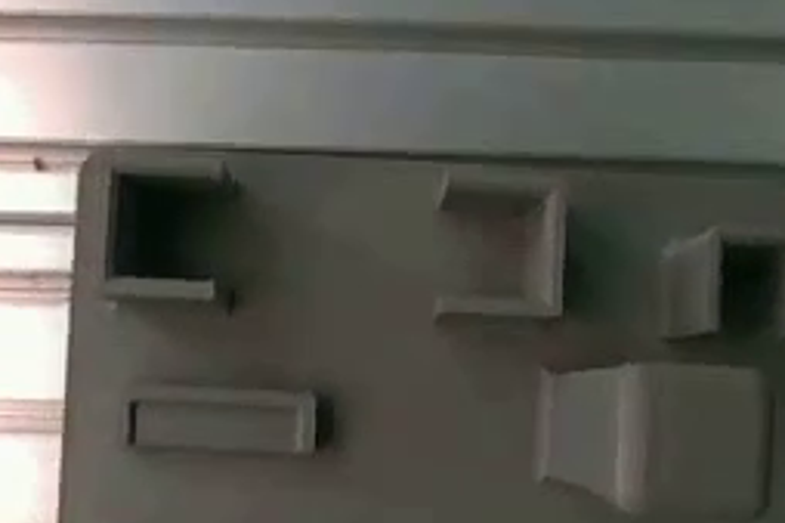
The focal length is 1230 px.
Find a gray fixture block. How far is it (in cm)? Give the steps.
Location: (653, 434)
Opposite edges: (651, 515), (655, 364)
Apparent span = sqrt((655 - 651)**2 + (515 - 364)**2) = 151 px
Real span ~ 2.8 cm
Distance = focal length * real span / apparent span = 1230 * 2.8 / 151 = 22.8 cm
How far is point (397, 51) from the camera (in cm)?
37.7
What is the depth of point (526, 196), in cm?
33.6
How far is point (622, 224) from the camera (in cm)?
37.0
